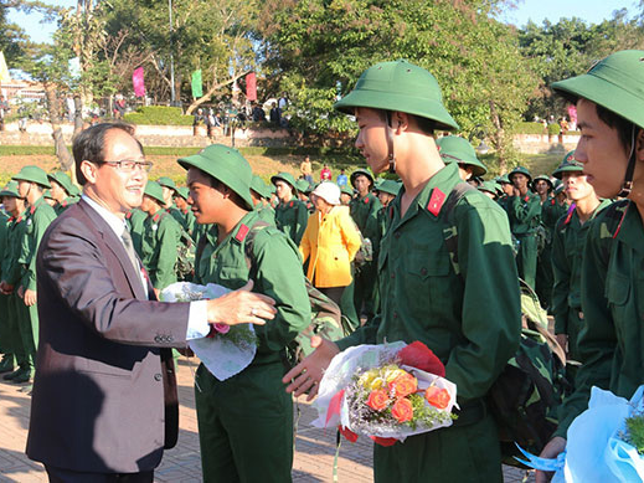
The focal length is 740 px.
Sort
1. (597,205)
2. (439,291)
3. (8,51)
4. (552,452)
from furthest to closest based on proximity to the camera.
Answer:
(8,51)
(597,205)
(439,291)
(552,452)

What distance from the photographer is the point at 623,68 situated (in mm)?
2117

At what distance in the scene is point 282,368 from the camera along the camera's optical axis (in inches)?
154

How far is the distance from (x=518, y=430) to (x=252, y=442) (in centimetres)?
147

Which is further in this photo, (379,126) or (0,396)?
(0,396)

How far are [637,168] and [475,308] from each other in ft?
2.27

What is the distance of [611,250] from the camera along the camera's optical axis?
2.34 metres

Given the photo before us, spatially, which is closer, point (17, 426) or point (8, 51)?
point (17, 426)

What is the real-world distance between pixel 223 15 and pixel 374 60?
18037mm

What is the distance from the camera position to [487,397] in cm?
275

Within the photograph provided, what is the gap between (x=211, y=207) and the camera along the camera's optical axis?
4.03m

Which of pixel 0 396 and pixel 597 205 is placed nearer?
pixel 597 205

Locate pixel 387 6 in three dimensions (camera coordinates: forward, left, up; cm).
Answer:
(3371, -298, 1062)

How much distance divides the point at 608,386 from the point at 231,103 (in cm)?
4534

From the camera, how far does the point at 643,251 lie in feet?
7.16

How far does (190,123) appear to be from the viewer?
134 feet

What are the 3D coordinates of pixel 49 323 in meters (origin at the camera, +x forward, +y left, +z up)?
(3.05, 1.12, -0.34)

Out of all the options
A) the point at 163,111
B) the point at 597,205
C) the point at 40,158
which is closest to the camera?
the point at 597,205

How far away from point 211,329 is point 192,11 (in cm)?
4573

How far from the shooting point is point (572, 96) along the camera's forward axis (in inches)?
87.6

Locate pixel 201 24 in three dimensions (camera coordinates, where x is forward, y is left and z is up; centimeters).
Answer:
(4608, 744, 1343)

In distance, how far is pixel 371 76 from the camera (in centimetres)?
285

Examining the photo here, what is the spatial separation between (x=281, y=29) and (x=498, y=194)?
2743 cm
